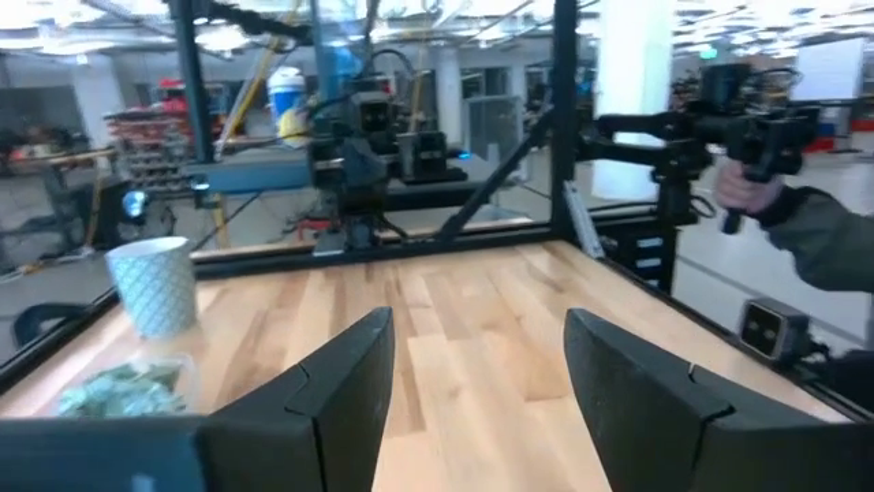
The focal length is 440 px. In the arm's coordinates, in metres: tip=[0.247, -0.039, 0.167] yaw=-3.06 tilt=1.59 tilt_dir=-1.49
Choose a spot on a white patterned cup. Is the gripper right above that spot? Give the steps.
White patterned cup: at (150, 264)
Where the gripper would land: below the image
Gap right in the image ≈ -0.307 m
Gap up in the image ≈ 0.310 m
Image right, in the arm's axes = (cos(yaw), sin(yaw)) = (cos(-3.06), sin(-3.06)) = (-0.997, -0.082)
Image up, in the arm's axes = (-sin(yaw), cos(yaw)) = (0.082, -0.997)
Move = gap right * image right + gap up * image up = -0.307 * (-0.997, -0.082) + 0.310 * (0.082, -0.997) = (0.331, -0.284) m
Goal = tip + move = (0.247, -0.039) + (0.331, -0.284) = (0.578, -0.323) m
Length of the move = sqrt(0.331^2 + (-0.284)^2) = 0.436 m
Lined up (within 0.02 m)? 0.436 >= 0.02, so no
